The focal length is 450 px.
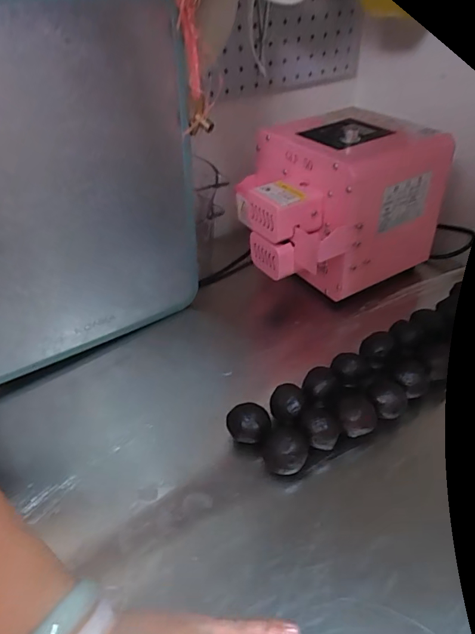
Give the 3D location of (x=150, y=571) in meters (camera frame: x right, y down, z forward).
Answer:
(-0.067, 0.194, 0.347)

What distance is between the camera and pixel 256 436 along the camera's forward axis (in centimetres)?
42.5

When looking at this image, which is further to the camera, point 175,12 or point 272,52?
point 272,52

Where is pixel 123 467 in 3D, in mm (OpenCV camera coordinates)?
(-139, 183, 551)

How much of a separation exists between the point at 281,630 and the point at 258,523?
0.108 m

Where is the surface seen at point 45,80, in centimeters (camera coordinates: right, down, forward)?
(-15.1, -18.6, 35.7)

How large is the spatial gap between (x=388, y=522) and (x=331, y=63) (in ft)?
2.073

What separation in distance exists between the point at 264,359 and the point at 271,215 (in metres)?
0.192

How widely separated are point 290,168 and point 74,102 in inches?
10.53

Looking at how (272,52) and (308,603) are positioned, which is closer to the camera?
(308,603)

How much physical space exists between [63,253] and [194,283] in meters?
0.182

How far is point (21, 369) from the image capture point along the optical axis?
512 mm

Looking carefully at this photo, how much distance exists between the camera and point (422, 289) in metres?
0.619

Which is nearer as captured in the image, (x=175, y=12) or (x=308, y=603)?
(x=308, y=603)

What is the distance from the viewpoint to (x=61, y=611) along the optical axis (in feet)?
0.807

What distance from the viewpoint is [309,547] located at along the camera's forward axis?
36.1cm

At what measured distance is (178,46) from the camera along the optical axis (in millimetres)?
418

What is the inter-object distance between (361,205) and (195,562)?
0.384 m

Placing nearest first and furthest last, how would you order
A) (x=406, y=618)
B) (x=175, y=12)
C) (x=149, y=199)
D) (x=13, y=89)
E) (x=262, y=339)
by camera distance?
(x=406, y=618), (x=13, y=89), (x=175, y=12), (x=149, y=199), (x=262, y=339)

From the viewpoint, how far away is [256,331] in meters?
0.618

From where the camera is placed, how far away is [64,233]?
0.462 meters

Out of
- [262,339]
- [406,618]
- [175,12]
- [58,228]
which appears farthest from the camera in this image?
[262,339]

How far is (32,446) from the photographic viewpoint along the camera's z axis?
523 millimetres
